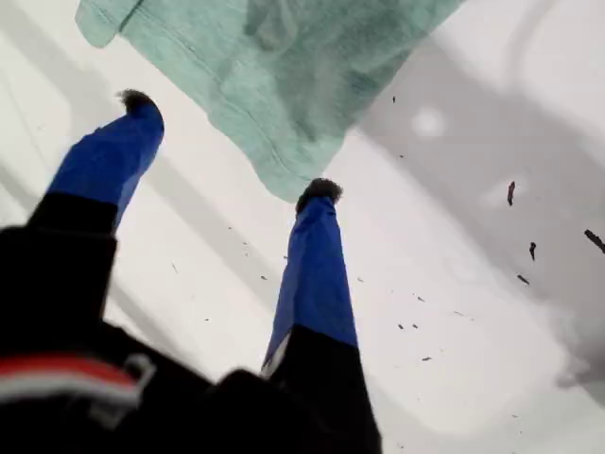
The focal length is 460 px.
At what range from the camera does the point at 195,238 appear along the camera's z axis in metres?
0.309

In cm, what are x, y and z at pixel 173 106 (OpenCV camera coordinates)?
(-7.0, -6.7, 25.8)

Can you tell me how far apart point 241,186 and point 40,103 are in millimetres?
160

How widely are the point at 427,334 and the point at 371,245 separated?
0.062 meters

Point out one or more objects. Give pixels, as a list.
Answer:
- tshirt (284, 57)

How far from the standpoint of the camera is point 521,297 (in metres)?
0.217

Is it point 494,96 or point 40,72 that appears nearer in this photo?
point 494,96

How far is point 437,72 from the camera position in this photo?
0.594ft

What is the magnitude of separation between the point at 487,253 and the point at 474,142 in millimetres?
54

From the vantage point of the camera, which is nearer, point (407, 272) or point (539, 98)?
point (539, 98)

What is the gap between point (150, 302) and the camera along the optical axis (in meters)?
0.380

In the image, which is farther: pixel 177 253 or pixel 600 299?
pixel 177 253

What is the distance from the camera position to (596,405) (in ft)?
0.760

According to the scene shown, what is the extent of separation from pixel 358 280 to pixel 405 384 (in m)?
0.081

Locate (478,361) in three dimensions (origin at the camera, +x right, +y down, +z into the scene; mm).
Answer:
(96, 72, 250)

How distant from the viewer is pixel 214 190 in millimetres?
277

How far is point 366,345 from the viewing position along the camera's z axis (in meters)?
0.282

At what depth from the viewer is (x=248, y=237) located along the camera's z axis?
285 millimetres
